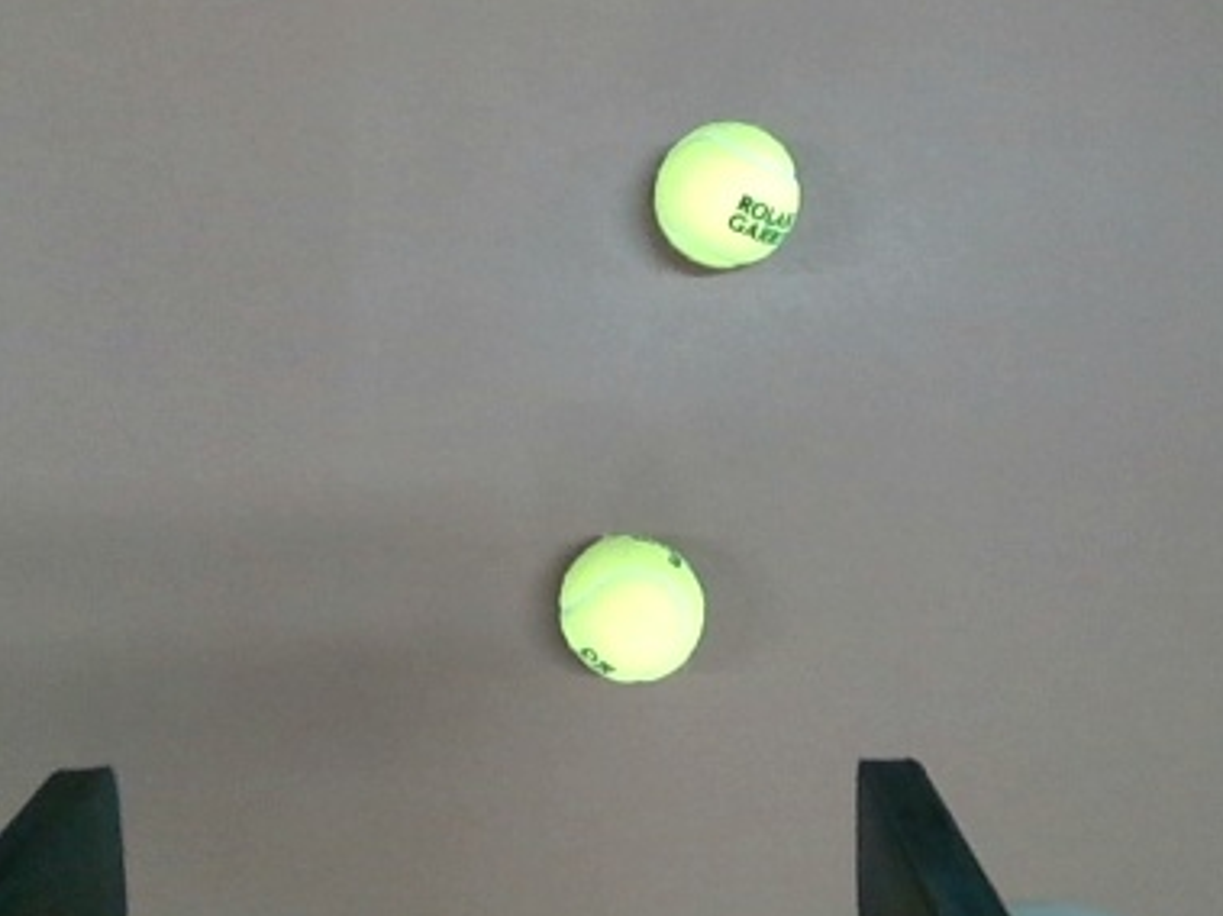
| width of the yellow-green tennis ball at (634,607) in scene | 6.6 centimetres |
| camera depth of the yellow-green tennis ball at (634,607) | 56.4 centimetres |
